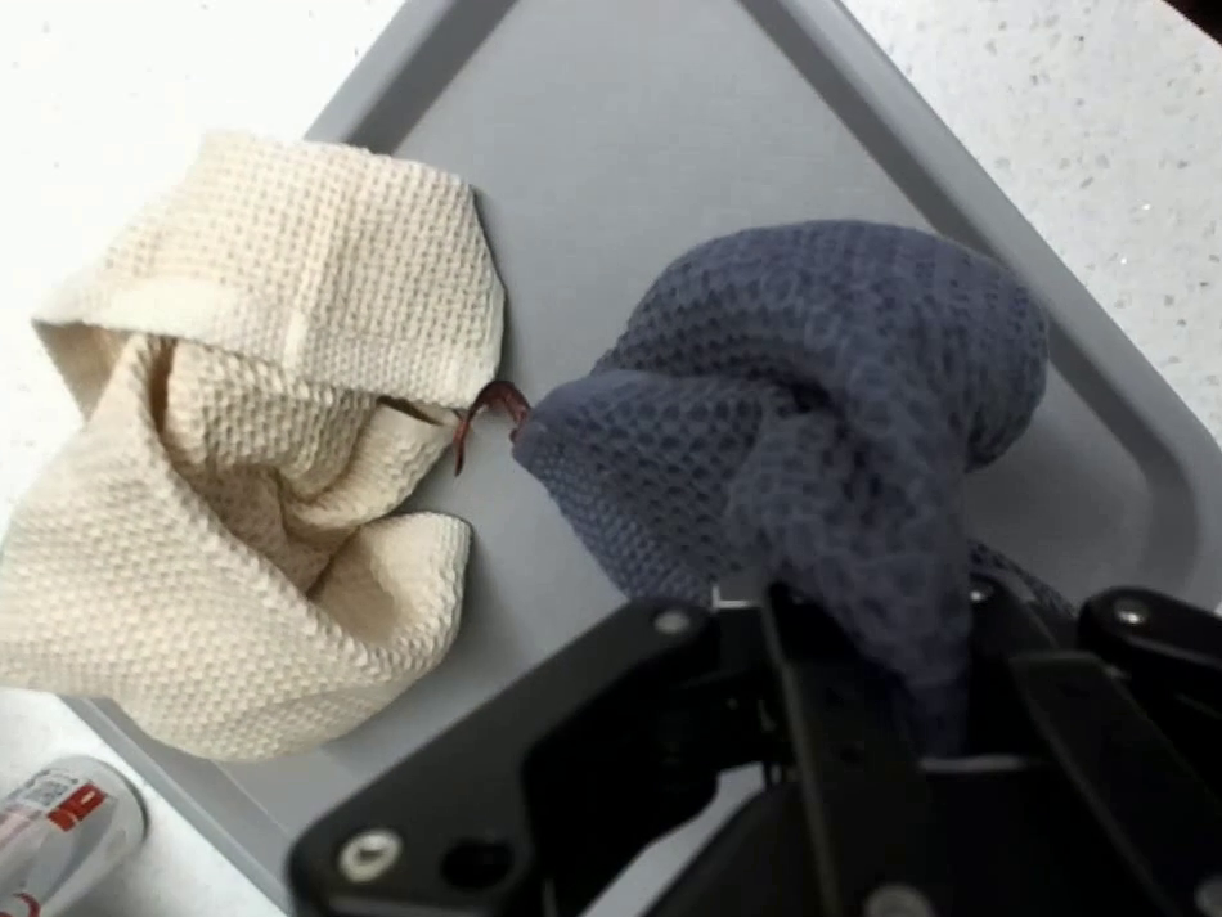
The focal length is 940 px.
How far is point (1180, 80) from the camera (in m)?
0.259
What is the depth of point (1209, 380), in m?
0.282
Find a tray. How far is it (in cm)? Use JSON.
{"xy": [659, 127], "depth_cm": 29.1}
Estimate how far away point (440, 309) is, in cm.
30.0
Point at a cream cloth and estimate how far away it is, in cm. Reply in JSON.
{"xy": [221, 554], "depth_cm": 26.1}
